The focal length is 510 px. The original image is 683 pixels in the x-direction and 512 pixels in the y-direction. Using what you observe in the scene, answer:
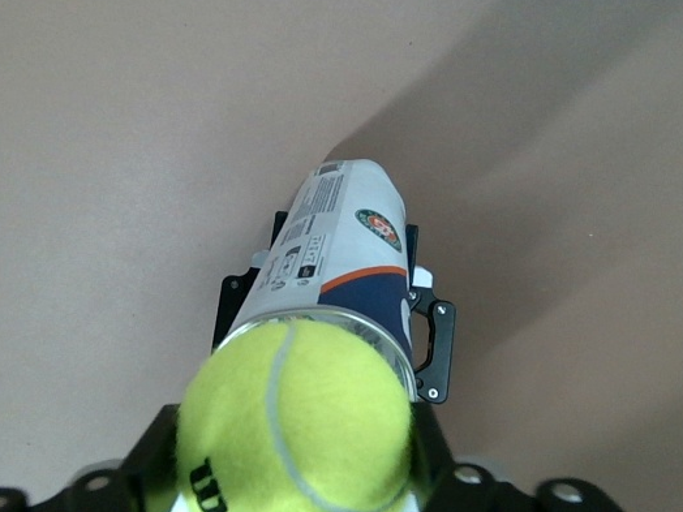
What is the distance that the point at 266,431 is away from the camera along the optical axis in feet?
0.376

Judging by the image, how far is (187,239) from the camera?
375 millimetres

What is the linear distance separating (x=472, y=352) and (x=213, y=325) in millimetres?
210

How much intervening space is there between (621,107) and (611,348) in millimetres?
190

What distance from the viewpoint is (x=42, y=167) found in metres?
0.355

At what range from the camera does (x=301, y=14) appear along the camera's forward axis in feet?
1.005

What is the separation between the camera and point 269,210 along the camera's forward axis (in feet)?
1.190

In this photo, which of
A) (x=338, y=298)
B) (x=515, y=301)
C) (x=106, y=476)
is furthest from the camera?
(x=515, y=301)

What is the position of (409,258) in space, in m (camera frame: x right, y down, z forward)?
(0.038, 0.001, 0.282)

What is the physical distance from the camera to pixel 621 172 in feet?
1.119

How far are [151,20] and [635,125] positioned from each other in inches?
12.54

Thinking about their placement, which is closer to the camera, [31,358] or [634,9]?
[634,9]

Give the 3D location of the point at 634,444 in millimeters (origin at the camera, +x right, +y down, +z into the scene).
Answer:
(254, 164, 446)

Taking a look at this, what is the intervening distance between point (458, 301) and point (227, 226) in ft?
0.603

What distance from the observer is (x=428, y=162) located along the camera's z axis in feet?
1.128

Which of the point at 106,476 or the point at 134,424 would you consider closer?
the point at 106,476

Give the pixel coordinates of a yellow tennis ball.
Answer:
(296,433)

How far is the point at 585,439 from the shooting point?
446 millimetres
